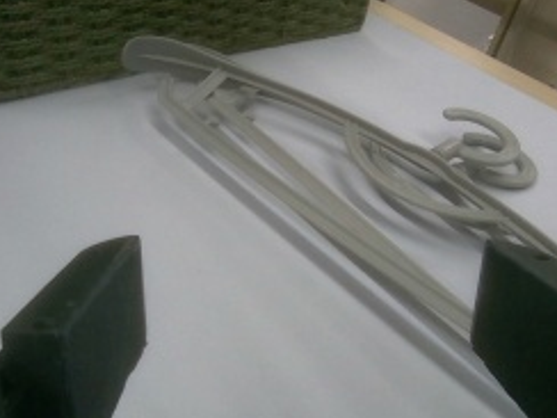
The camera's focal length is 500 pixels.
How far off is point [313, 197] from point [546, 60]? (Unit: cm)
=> It's about 211.0 centimetres.
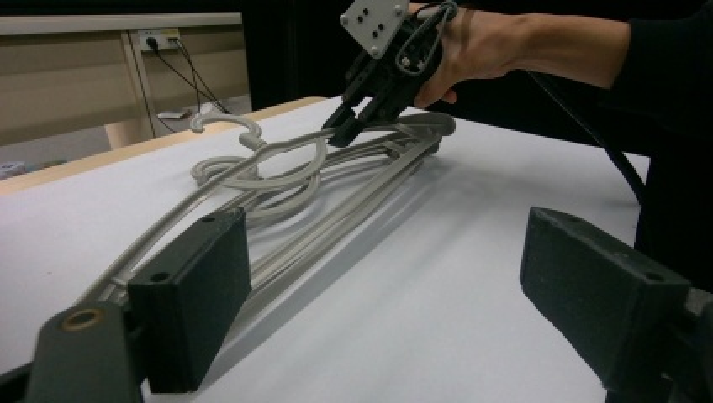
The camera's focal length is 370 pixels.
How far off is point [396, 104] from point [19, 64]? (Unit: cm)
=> It's about 158.9 centimetres.
